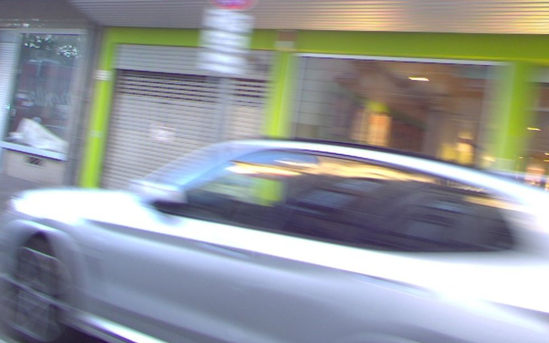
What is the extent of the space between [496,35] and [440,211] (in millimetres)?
5156

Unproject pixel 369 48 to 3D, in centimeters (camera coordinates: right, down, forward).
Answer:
(140, -172, 797)

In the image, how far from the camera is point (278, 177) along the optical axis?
4752mm

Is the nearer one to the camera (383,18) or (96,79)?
(383,18)

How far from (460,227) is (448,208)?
4.7 inches

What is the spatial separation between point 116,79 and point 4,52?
152 inches

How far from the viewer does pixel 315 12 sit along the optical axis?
25.6 feet

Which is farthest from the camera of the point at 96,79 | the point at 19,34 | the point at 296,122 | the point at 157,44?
the point at 19,34

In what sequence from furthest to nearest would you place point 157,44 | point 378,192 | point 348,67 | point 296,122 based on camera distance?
point 157,44 > point 348,67 > point 296,122 > point 378,192

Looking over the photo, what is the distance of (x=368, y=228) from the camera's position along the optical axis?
4364mm

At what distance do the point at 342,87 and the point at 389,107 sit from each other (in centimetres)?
231

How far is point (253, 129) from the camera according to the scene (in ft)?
30.0

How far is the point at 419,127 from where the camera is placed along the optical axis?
13.1 meters

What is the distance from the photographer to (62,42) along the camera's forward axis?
1311cm

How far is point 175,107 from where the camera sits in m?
10.2

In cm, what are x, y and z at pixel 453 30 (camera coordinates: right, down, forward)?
(236, -179, 711)

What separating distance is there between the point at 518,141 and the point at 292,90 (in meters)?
3.49

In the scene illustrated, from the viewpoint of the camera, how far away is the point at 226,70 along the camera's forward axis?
6.49 metres

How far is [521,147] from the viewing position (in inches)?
266

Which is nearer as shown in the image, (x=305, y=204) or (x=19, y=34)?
(x=305, y=204)

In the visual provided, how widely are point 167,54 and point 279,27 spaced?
2.58 meters

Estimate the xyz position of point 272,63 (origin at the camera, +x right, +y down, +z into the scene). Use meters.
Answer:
(-0.02, -1.69, 8.93)

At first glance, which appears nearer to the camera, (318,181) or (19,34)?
(318,181)
